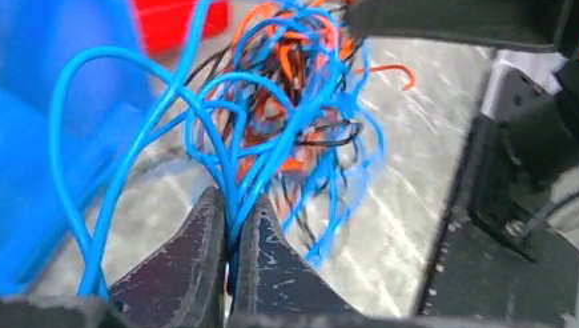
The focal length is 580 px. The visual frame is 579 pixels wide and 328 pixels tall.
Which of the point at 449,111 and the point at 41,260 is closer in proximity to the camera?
the point at 41,260

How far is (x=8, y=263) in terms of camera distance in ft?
0.733

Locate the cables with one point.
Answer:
(289, 95)

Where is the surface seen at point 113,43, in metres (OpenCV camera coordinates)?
(-0.080, -0.055, 0.255)

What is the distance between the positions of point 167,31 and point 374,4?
16.3 cm

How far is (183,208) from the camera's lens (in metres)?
0.335

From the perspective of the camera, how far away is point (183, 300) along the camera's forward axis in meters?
0.079

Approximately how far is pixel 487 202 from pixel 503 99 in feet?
0.411

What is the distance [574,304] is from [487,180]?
0.114m

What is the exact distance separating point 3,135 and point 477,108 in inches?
15.34

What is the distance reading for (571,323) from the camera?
17.50 inches

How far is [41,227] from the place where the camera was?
0.775 feet

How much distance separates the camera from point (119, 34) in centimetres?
24.9

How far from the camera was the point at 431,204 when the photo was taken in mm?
435

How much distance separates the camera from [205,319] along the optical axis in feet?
0.239

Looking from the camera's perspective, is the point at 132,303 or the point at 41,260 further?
the point at 41,260

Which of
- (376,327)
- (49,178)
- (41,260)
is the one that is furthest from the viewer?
(49,178)

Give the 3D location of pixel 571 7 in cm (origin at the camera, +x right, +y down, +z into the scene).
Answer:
(10.4, -5.8, 21.4)
